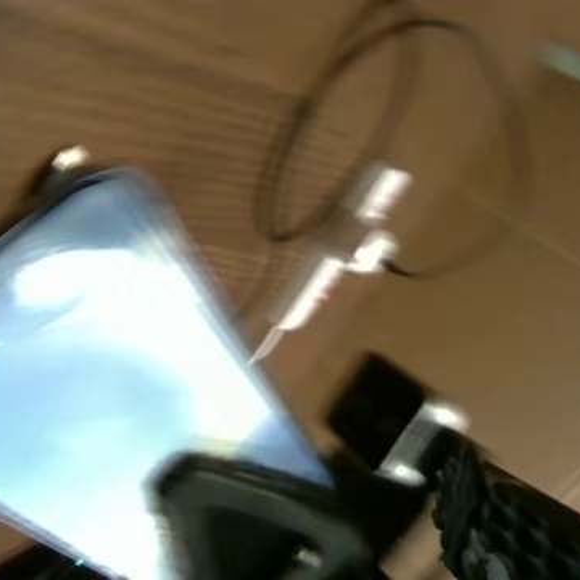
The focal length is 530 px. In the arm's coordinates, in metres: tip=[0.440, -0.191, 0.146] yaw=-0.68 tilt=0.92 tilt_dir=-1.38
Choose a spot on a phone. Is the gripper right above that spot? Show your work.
Phone: at (55, 363)
Where the gripper would land: (59, 319)
Offset right in the image: about -0.006 m
Offset up in the image: about -0.010 m
Image right, in the arm's axes = (cos(yaw), sin(yaw)) = (cos(-0.68), sin(-0.68)) = (0.778, -0.629)
Image up, in the arm's axes = (-sin(yaw), cos(yaw)) = (0.629, 0.778)
Move = offset right * image right + offset up * image up = -0.006 * (0.778, -0.629) + (-0.010) * (0.629, 0.778) = (-0.011, -0.004) m
New position = tip + move = (0.440, -0.191) + (-0.011, -0.004) = (0.429, -0.195) m
Length of the move = sqrt((-0.011)^2 + (-0.004)^2) = 0.012 m
Lined up (within 0.02 m)? 0.012 < 0.02, so yes
